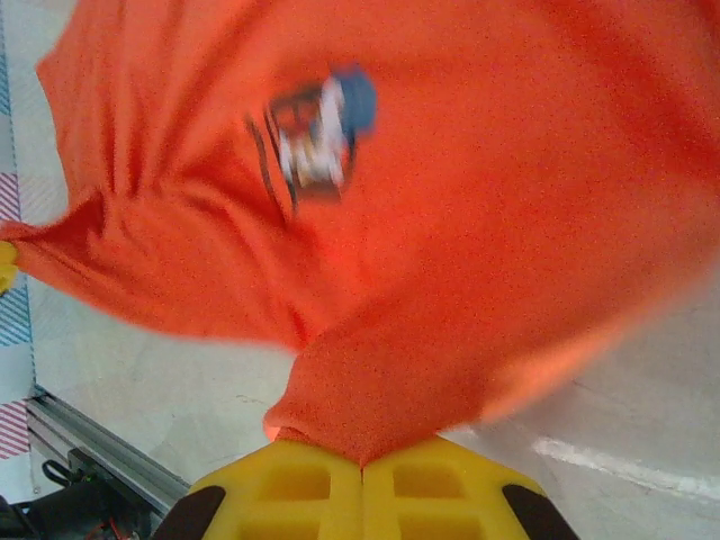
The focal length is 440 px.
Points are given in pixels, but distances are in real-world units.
- the spot at pixel (59, 143) ↔ the spot at pixel (604, 57) distance: 53.1 cm
- the spot at pixel (56, 171) range from camera: 50.8 cm
- distance from camera to the spot at pixel (591, 23): 14.9 cm
- depth at the spot at pixel (348, 144): 22.1 cm
- the spot at pixel (505, 142) vs the spot at pixel (59, 143) nearer: the spot at pixel (505, 142)
- front-most of the spot at pixel (604, 57), the spot at pixel (248, 431): the spot at pixel (604, 57)
